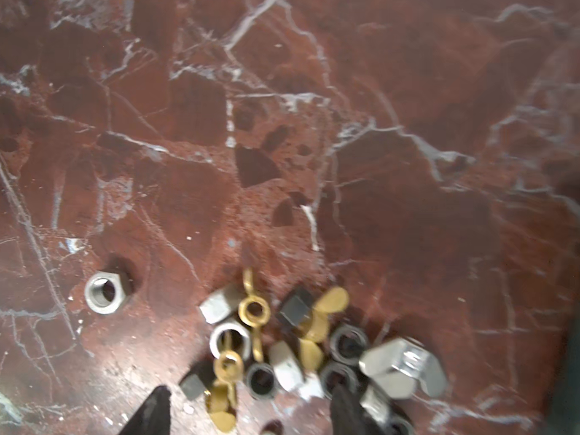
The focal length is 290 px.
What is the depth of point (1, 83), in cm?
19.2
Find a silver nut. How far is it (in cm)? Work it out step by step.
Position in the image: (107, 291)
Opposite edges: (84, 290), (129, 296)
Span in the image = √((129 - 84)² + (296 - 290)²) = 45 px
Real span ≈ 2.8 cm
Depth = focal length × real span / span in the image = 290 × 2.8 / 45 = 18.0 cm
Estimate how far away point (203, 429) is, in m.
0.179
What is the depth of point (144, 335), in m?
0.183
